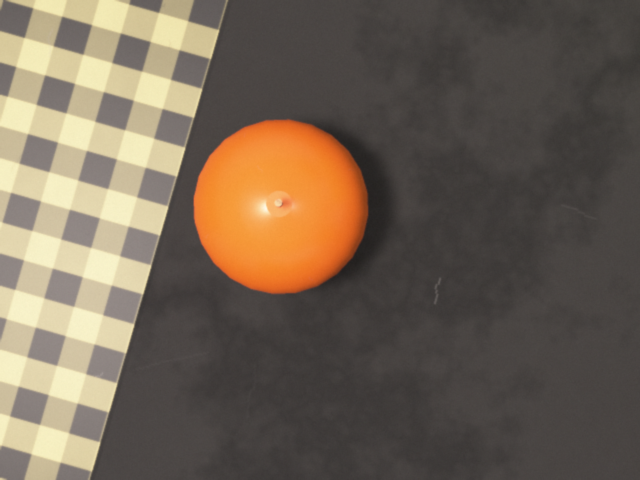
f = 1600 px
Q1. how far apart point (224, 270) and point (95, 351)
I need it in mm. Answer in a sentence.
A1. The straight-line distance between point (224, 270) and point (95, 351) is 691 mm.

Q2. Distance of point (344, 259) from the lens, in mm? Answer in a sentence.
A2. The estimated depth of point (344, 259) from the camera is 564 mm.

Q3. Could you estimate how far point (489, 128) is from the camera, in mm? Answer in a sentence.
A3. Relative to the camera, point (489, 128) sits at a depth of 604 mm.

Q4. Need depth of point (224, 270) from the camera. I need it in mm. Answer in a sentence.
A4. By my estimate, point (224, 270) is 568 mm from the camera.

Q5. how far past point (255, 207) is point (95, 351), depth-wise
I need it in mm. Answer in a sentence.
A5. Relative to point (255, 207), point (95, 351) is further back by 694 mm.

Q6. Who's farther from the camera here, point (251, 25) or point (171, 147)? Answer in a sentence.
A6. Of point (251, 25) and point (171, 147), the camera is farther from point (171, 147).

